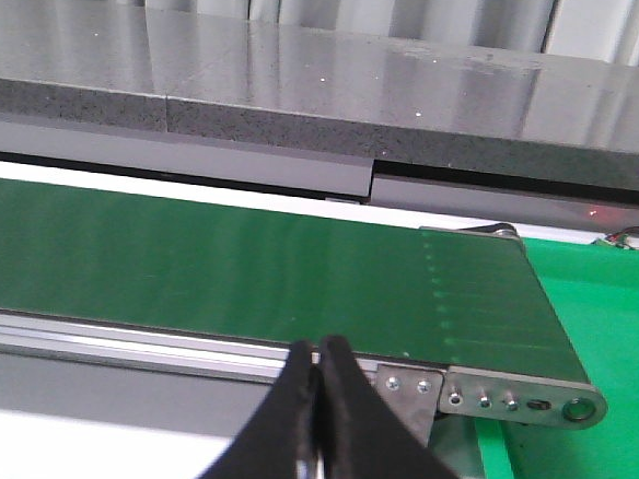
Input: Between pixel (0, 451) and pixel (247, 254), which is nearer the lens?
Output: Pixel (0, 451)
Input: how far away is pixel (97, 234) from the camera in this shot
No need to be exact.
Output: Approx. 0.36 m
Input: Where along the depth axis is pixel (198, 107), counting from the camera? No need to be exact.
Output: Approx. 0.55 m
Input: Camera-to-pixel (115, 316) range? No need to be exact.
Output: Approx. 0.29 m
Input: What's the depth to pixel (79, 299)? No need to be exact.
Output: Approx. 0.30 m
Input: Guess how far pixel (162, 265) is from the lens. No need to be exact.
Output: Approx. 0.33 m
